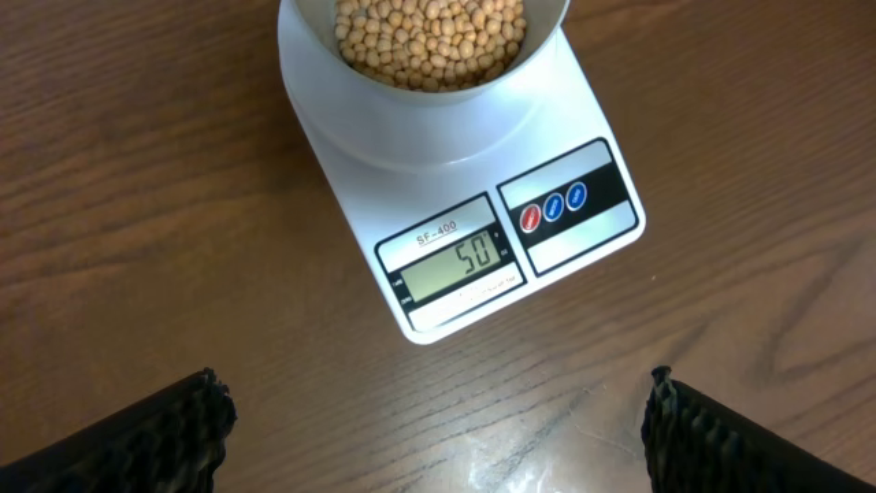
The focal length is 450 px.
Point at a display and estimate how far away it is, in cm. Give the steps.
Pixel: (467, 258)
Opposite edges: (408, 286), (494, 245)
Span in the image = √((494 − 408)² + (286 − 245)²) = 95 px
Real span ≈ 5.2 cm
Depth = focal length × real span / span in the image = 450 × 5.2 / 95 = 24.6 cm
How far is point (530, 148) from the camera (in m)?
0.242
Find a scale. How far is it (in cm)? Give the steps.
Pixel: (482, 184)
Opposite edges: (331, 184), (578, 66)
Span in the image = √((578 − 331)² + (184 − 66)²) = 274 px
Real span ≈ 15.0 cm
Depth = focal length × real span / span in the image = 450 × 15.0 / 274 = 24.6 cm
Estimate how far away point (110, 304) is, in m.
0.244
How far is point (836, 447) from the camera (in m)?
0.269
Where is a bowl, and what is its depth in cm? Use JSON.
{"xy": [545, 25], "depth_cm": 19.1}
